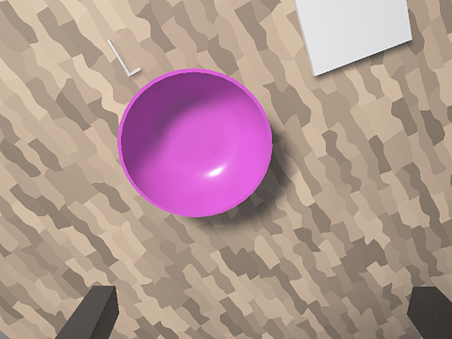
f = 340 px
how do i move the hand so it points straight at the tile, left/right and up/down
Roughly is fine.
Move 100 mm right and 85 mm up to align with the tile.
Sideways and up-down adjustment to point the claw at the hex key? Roughly is fine.
Move the gripper 106 mm left and 58 mm up.
What planar nudge makes the fingers point straight at the point at x=301, y=24? Roughly is fine.
Shift 55 mm right and 90 mm up.
How far forward until the jaws are level with the hex key? Roughly is fine.
Roughly 240 mm.
How should the TCP move vertically in its camera image, up or down, to point straight at the point at x=209, y=337?
That's a move down.
